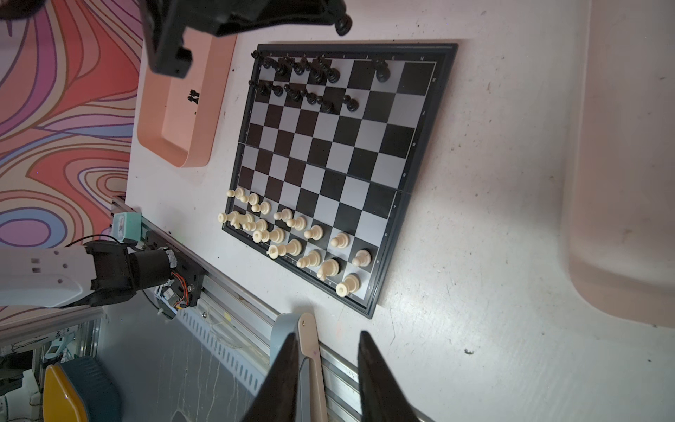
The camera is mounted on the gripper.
Please estimate how far the pink tray at x=171, y=143 lies from the point at x=534, y=171. I need it in inches. Number only.
Answer:
21.7
I want to know how far the point at x=375, y=57 is from the point at x=88, y=280. I need it in inches. Number only.
Answer:
18.0
From the point at x=458, y=262, how far is the point at x=84, y=144? I need it in inches. Number only.
Answer:
30.5
